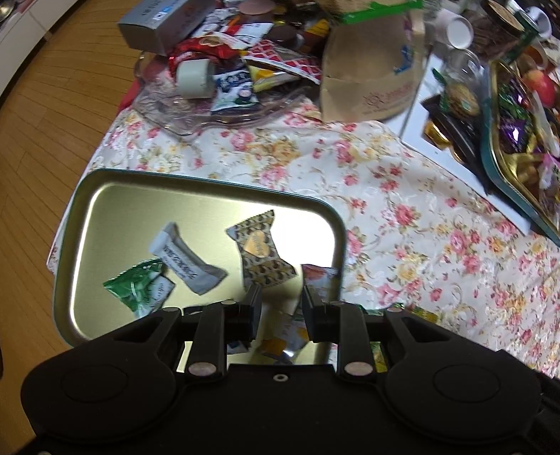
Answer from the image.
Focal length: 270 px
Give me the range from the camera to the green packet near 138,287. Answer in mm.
222 mm
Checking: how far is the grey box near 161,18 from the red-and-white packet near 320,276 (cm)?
34.1 cm
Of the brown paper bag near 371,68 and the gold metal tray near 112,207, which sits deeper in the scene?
the gold metal tray
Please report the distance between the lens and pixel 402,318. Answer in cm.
8.4 cm
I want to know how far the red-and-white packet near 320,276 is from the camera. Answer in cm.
24.0 cm
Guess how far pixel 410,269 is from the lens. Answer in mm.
252 mm
